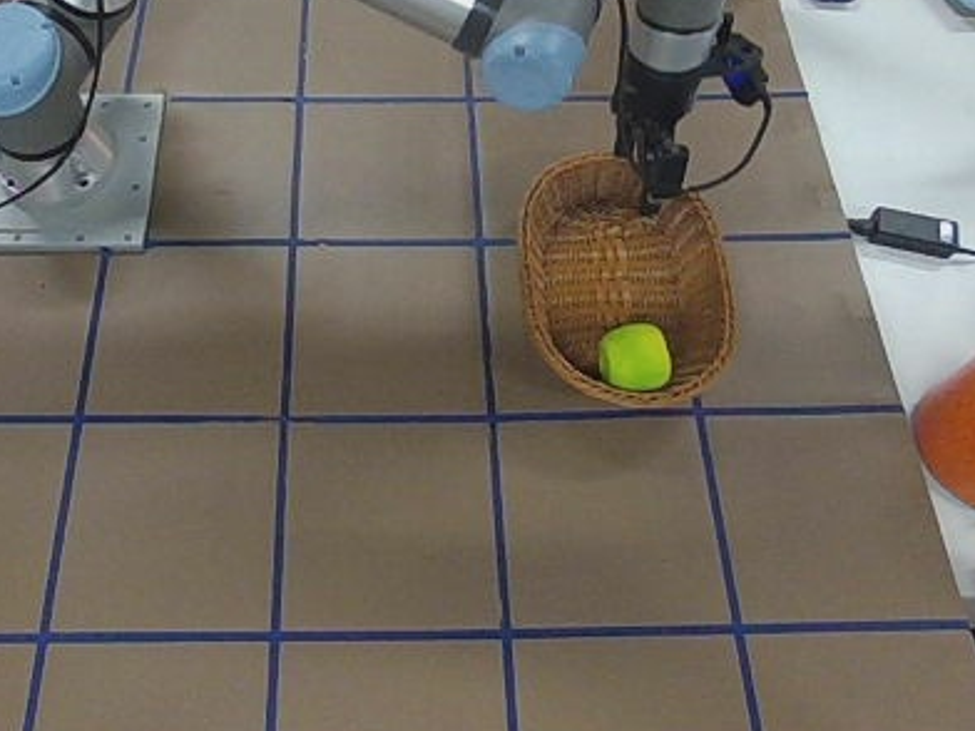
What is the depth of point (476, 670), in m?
0.929
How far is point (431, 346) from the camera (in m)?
1.111
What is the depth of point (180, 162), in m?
1.255
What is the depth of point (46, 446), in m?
1.051
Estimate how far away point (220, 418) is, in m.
1.066
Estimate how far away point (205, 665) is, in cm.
93.2
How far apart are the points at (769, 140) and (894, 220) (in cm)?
20.6
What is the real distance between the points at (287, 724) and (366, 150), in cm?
72.0
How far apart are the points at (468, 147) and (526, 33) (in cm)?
55.0
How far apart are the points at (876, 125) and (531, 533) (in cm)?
85.8
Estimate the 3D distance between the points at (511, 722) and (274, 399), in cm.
42.9
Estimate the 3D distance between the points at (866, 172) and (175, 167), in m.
0.993
